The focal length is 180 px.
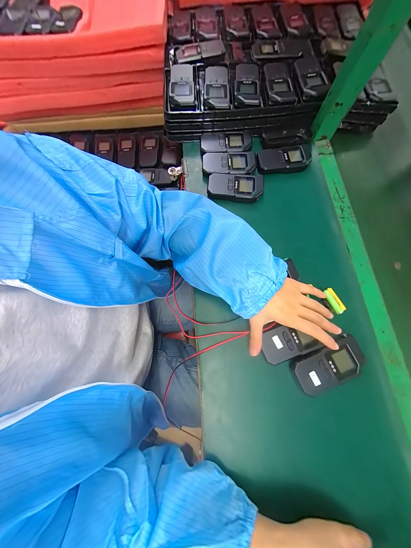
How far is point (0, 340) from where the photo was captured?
0.462 ft

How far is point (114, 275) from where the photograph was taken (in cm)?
28.5

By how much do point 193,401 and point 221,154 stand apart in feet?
1.753

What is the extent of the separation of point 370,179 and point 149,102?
64.2 centimetres

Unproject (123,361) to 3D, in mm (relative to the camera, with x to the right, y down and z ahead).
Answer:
(-142, 152, 314)

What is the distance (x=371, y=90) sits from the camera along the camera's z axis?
394 mm

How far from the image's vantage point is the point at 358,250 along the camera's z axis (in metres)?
0.356

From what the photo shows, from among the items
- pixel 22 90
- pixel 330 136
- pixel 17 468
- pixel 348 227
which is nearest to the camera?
pixel 17 468

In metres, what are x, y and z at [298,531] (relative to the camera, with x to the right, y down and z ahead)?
(0.112, 0.312, 0.219)

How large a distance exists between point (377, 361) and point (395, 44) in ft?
2.162

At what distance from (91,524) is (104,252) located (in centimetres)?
28.7

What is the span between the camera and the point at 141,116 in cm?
53.1

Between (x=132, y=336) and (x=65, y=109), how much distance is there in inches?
26.10

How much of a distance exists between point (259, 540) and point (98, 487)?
19.7 centimetres

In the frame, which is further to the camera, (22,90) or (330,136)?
(22,90)

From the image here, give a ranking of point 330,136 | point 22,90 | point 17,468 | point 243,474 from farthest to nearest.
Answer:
point 22,90
point 330,136
point 243,474
point 17,468

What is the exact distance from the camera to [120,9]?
54.3 cm

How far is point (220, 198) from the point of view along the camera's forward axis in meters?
0.387

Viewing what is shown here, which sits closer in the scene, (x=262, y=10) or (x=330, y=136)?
(x=330, y=136)

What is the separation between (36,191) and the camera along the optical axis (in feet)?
0.582

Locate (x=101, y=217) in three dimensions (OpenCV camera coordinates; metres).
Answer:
(-0.137, -0.074, 0.239)

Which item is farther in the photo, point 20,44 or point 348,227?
point 20,44

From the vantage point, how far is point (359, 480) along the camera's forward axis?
253mm
